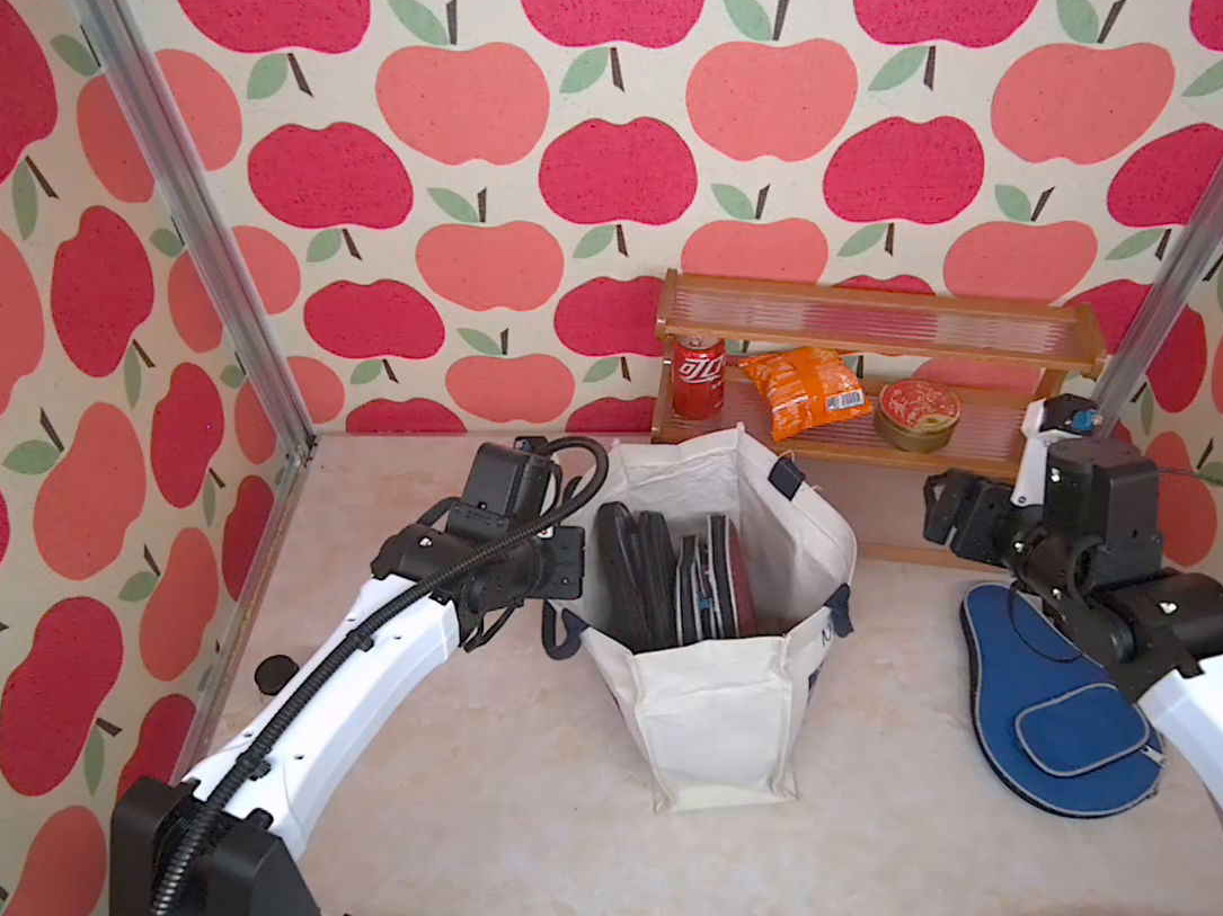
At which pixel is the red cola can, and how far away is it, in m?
(699, 361), 0.964 m
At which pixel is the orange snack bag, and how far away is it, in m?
(811, 389), 1.013 m
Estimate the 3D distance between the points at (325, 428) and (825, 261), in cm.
78.4
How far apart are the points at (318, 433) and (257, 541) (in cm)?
19.6
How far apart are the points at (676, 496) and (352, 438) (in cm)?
58.7
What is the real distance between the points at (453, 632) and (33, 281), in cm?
53.6
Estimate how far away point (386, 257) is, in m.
1.045
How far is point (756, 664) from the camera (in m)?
0.738
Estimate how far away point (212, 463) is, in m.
1.041
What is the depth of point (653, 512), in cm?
96.7
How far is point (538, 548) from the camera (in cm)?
71.0
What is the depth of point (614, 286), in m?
1.080
